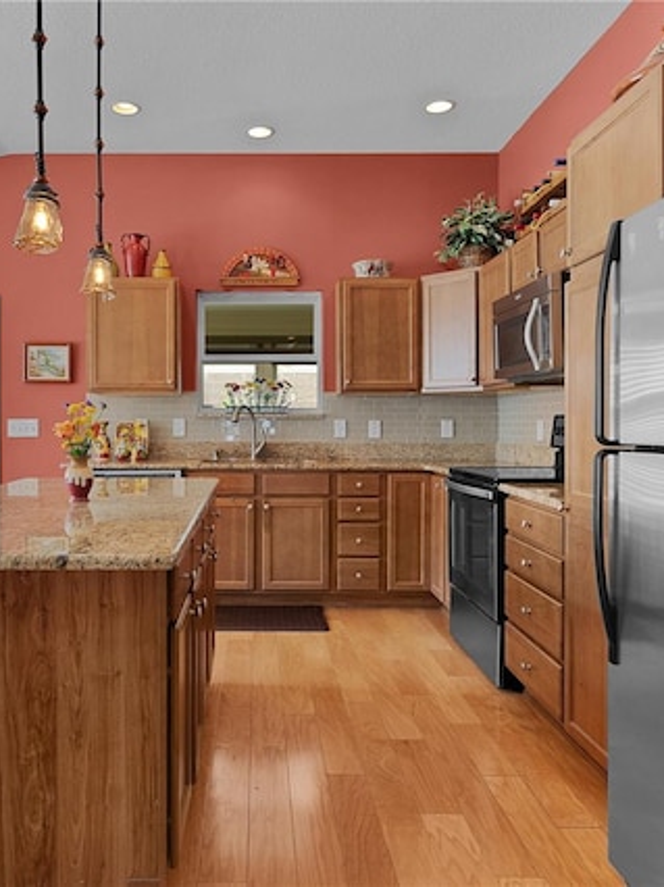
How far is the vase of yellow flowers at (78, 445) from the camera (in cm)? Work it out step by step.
Opposite edges: (88, 400), (72, 499)
Real size ≈ 35.0 cm
Size in pixels = √((88 - 72)² + (499 - 400)²) = 100 px
Focal length ≈ 730 px
Depth = focal length × real size / size in pixels = 730 × 35.0 / 100 = 255.5 cm
